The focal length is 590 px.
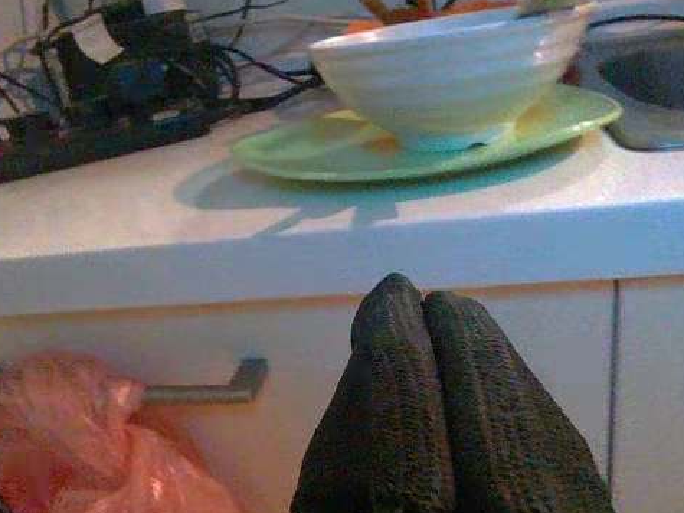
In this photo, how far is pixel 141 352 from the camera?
330 mm

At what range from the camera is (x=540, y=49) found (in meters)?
0.269

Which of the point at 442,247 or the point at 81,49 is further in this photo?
the point at 81,49

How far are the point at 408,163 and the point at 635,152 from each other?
0.116 metres

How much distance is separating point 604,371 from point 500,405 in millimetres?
250

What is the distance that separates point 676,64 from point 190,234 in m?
0.534

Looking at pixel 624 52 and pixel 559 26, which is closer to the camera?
pixel 559 26

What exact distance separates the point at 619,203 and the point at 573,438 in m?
0.200

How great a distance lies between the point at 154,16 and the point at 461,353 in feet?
2.309

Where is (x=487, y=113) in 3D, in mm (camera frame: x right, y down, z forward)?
(75, -73, 295)

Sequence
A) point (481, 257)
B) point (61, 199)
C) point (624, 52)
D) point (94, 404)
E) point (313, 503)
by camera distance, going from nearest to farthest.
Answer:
1. point (313, 503)
2. point (481, 257)
3. point (94, 404)
4. point (61, 199)
5. point (624, 52)

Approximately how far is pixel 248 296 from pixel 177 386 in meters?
0.081

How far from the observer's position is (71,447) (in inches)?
12.61

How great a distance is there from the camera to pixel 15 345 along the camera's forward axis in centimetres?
35.1

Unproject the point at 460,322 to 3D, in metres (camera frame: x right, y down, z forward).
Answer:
(0.016, 0.009, 0.079)

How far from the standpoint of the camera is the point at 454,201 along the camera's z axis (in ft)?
0.877

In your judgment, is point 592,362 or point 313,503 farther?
point 592,362

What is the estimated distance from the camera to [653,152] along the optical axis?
28.3 cm

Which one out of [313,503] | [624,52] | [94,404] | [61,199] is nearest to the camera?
[313,503]

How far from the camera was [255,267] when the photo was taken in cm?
28.4

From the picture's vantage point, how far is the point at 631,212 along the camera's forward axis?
0.236 meters

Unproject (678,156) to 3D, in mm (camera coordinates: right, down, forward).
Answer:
(165, -49, 275)

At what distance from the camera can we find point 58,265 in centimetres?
31.4
